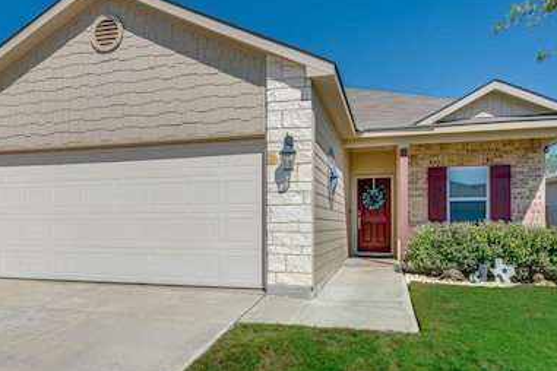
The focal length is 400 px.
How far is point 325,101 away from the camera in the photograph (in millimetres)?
6906

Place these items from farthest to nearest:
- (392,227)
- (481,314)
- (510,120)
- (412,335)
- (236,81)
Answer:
(392,227)
(510,120)
(236,81)
(481,314)
(412,335)

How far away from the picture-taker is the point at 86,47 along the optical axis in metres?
6.68

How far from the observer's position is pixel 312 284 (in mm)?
5739

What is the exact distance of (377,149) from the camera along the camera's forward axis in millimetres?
11031

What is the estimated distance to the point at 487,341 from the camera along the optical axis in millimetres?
4058

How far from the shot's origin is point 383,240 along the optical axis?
36.0 ft

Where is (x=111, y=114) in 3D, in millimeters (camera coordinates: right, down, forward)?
(-2771, -1166, 6498)

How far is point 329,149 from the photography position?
761 centimetres

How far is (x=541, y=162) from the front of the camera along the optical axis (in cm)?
968

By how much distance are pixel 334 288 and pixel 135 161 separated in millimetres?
3904

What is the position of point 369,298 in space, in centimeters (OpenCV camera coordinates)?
(131, 166, 580)

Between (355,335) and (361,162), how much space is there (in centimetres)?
758

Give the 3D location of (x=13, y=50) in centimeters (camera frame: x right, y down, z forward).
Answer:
(-453, -230, 666)

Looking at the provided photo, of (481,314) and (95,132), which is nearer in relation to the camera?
(481,314)

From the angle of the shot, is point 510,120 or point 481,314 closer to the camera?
point 481,314

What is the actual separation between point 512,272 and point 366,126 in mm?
4486

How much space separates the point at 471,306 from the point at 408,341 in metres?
2.03

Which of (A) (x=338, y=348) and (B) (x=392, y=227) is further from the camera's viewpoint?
(B) (x=392, y=227)

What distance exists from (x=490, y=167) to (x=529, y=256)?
311 cm

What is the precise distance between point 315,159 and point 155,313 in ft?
10.2

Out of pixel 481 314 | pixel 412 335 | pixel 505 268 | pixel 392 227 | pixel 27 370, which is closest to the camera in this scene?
pixel 27 370

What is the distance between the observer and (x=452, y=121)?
31.2ft
